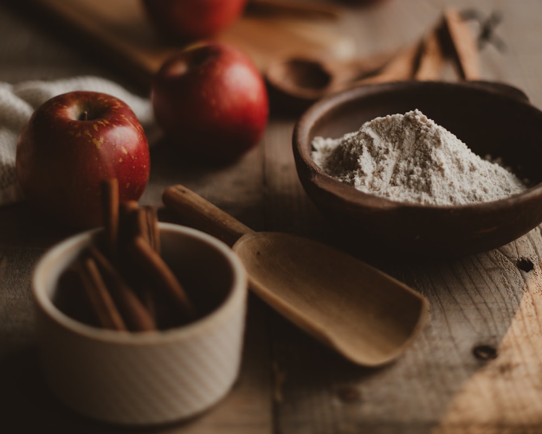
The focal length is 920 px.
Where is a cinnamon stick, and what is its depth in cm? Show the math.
Pixel: (124, 294)
Endpoints: (91, 246), (148, 330)
Span in pixels = √((148 - 91)² + (330 - 246)²) = 102 px
True span ≈ 4.5 cm
Distance = focal length · true span / span in pixels = 920 · 4.5 / 102 = 40.6 cm
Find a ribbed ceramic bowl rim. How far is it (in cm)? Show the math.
Pixel: (141, 336)
Endpoints: (33, 293), (245, 292)
Span in pixels = √((245 - 33)² + (293 - 292)²) = 212 px
True span ≈ 9.2 cm
Distance = focal length · true span / span in pixels = 920 · 9.2 / 212 = 39.9 cm
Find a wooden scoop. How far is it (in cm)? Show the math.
Pixel: (316, 285)
Endpoints: (162, 196), (410, 341)
Span in pixels = √((410 - 162)² + (341 - 196)²) = 287 px
True span ≈ 15.0 cm
Distance = focal length · true span / span in pixels = 920 · 15.0 / 287 = 48.1 cm
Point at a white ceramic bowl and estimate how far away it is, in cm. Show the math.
Pixel: (146, 356)
Endpoints: (44, 371), (244, 309)
Span in pixels = √((244 - 44)² + (371 - 309)²) = 209 px
True span ≈ 9.2 cm
Distance = focal length · true span / span in pixels = 920 · 9.2 / 209 = 40.5 cm
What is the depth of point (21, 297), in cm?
49.3
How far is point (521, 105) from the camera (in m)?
0.560
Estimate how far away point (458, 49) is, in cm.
69.8
